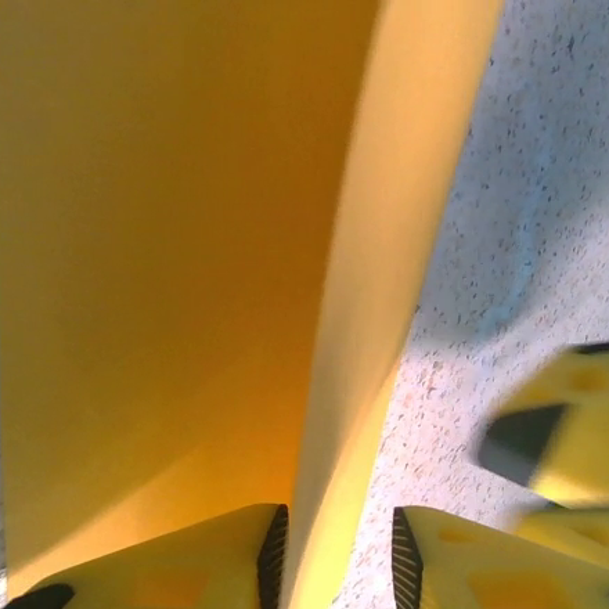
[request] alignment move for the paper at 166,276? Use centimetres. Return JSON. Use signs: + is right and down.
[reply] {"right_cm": -2.8, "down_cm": -4.2}
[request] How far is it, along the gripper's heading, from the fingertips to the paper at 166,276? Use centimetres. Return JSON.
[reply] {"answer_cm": 1.2}
